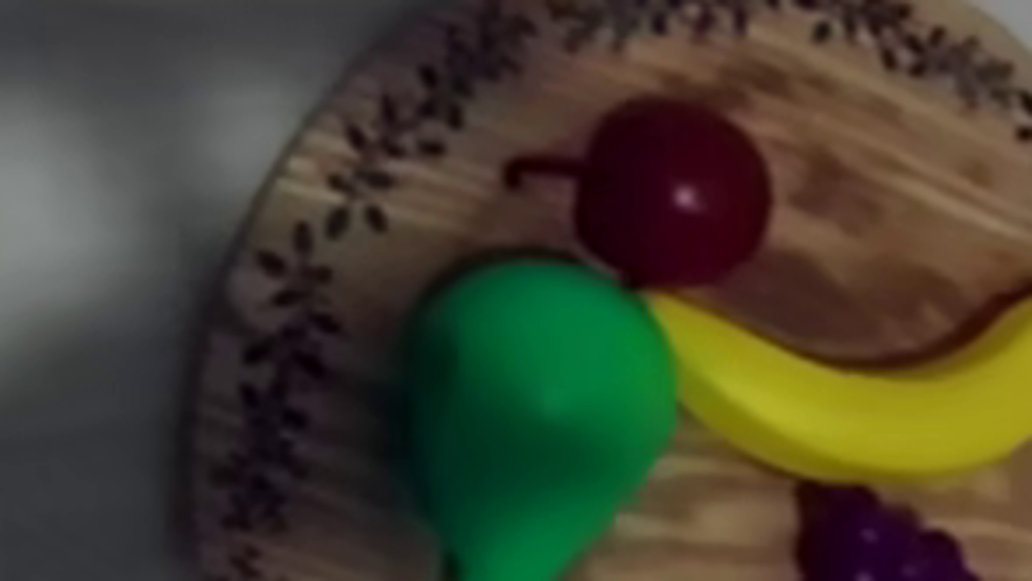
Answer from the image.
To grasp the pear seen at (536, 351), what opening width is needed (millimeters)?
It measures about 63 millimeters.
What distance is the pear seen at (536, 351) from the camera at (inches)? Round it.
Its depth is about 12 inches.
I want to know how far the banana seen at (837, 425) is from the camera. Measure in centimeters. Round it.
Approximately 34 centimeters.
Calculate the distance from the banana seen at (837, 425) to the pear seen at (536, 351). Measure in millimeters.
About 84 millimeters, straight-line.
